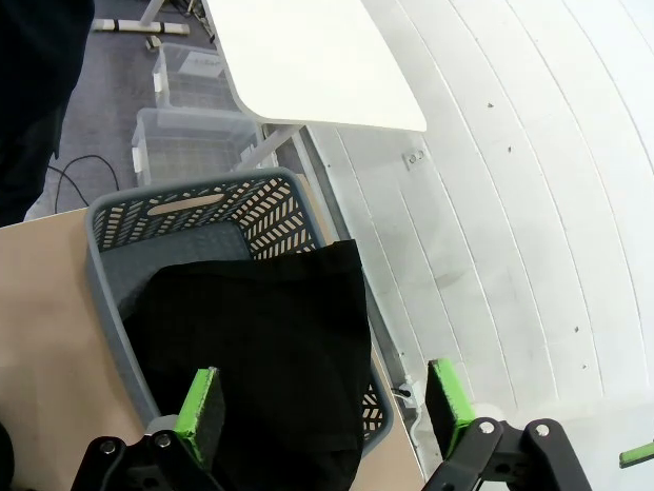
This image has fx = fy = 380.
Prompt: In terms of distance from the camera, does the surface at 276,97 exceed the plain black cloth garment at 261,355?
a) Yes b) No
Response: a

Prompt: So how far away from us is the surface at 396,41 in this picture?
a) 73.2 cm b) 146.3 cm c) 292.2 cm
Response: b

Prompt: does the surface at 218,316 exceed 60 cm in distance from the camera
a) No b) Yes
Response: a

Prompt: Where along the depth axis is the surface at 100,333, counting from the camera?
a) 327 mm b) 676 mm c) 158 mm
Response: a

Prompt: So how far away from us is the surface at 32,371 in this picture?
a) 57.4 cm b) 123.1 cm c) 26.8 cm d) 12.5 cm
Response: c

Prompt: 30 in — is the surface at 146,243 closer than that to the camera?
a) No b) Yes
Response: b

